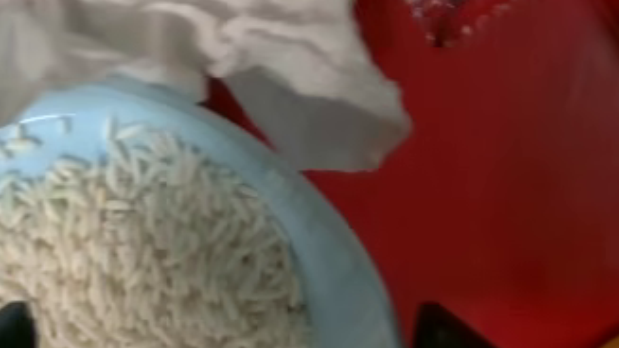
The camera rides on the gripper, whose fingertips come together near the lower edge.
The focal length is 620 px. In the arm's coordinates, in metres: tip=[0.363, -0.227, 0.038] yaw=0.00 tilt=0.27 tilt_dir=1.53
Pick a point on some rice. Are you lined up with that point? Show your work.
Rice: pixel (133, 241)
Spot straight below the gripper: (222, 272)
Gap right in the picture ≈ -0.017 m
Gap up in the picture ≈ 0.005 m
Picture right, in the arm's axes = (cos(yaw), sin(yaw)) = (cos(0.00), sin(0.00)) = (1.000, 0.000)
Picture up, in the arm's axes = (-sin(yaw), cos(yaw)) = (0.000, 1.000)
Move = gap right * picture right + gap up * picture up = -0.017 * (1.000, 0.000) + 0.005 * (0.000, 1.000) = (-0.017, 0.005) m
Target = tip + move = (0.363, -0.227) + (-0.017, 0.005) = (0.346, -0.222) m
Distance to move = sqrt((-0.017)^2 + 0.005^2) = 0.018 m
Lined up (within 0.02 m)? 0.018 < 0.02, so yes
